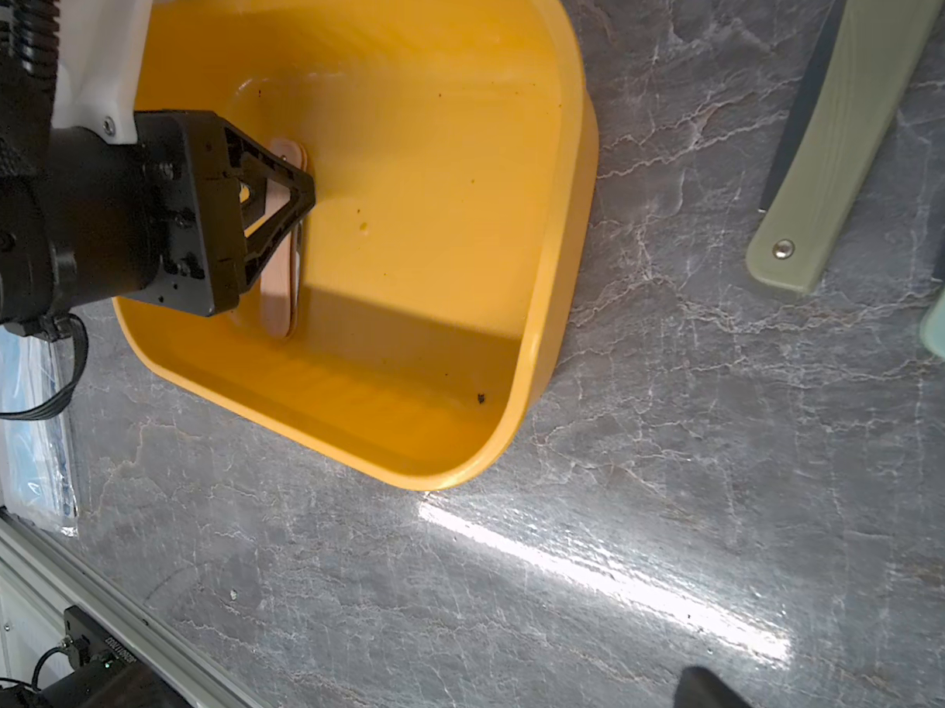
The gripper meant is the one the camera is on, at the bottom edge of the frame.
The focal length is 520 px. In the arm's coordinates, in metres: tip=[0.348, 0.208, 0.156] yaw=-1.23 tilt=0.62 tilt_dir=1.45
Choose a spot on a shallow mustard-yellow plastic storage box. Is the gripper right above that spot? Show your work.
Shallow mustard-yellow plastic storage box: pixel (402, 56)
Where the gripper would land: (608, 468)
Offset right in the image ≈ -0.094 m
Offset up in the image ≈ 0.160 m
Image right, in the arm's axes = (cos(yaw), sin(yaw)) = (cos(-1.23), sin(-1.23)) = (0.334, -0.942)
Image up, in the arm's axes = (-sin(yaw), cos(yaw)) = (0.942, 0.334)
Move = offset right · image right + offset up · image up = -0.094 · (0.334, -0.942) + 0.160 · (0.942, 0.334) = (0.119, 0.142) m
New position = tip + move = (0.348, 0.208) + (0.119, 0.142) = (0.467, 0.350) m
Distance to move = √(0.119² + 0.142²) = 0.185 m
Lined up (within 0.02 m)? 0.185 ≥ 0.02, so no
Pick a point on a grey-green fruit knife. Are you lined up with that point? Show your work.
Grey-green fruit knife: pixel (867, 50)
Where the gripper would land: (608, 468)
Offset right in the image ≈ 0.064 m
Offset up in the image ≈ 0.132 m
Image right, in the arm's axes = (cos(yaw), sin(yaw)) = (cos(-1.23), sin(-1.23)) = (0.334, -0.942)
Image up, in the arm's axes = (-sin(yaw), cos(yaw)) = (0.942, 0.334)
Move = offset right · image right + offset up · image up = 0.064 · (0.334, -0.942) + 0.132 · (0.942, 0.334) = (0.146, -0.016) m
New position = tip + move = (0.348, 0.208) + (0.146, -0.016) = (0.494, 0.192) m
Distance to move = √(0.146² + (-0.016)²) = 0.147 m
Lined up (within 0.02 m)? 0.147 ≥ 0.02, so no
